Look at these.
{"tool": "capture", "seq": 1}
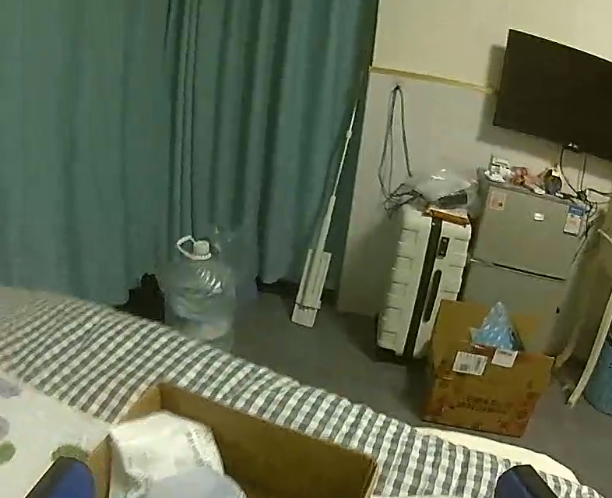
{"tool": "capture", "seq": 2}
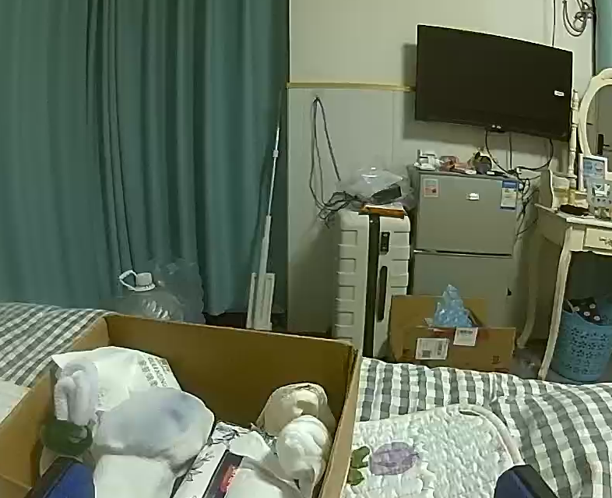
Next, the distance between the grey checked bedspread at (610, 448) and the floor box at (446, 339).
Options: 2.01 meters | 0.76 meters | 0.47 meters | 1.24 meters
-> 1.24 meters
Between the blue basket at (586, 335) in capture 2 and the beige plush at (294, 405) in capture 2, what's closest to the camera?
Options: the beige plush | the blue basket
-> the beige plush
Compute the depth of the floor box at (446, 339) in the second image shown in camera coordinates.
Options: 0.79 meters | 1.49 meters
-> 1.49 meters
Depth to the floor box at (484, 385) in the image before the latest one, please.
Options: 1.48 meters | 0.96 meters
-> 1.48 meters
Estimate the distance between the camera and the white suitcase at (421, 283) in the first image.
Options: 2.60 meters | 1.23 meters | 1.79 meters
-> 1.79 meters
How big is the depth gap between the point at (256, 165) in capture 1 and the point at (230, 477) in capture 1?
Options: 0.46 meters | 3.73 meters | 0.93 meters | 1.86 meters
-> 1.86 meters
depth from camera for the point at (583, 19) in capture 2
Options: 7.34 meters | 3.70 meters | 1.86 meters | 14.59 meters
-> 1.86 meters
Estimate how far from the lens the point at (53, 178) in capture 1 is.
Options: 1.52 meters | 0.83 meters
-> 1.52 meters
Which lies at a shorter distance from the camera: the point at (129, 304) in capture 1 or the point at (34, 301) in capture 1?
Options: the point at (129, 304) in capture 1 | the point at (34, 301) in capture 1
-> the point at (34, 301) in capture 1
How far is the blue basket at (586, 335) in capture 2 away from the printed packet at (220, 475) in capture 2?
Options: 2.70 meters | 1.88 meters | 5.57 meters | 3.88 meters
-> 1.88 meters
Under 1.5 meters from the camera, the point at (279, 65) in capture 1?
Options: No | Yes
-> No
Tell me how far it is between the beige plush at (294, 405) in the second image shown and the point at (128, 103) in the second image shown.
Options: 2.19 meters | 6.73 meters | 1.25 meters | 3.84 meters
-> 2.19 meters
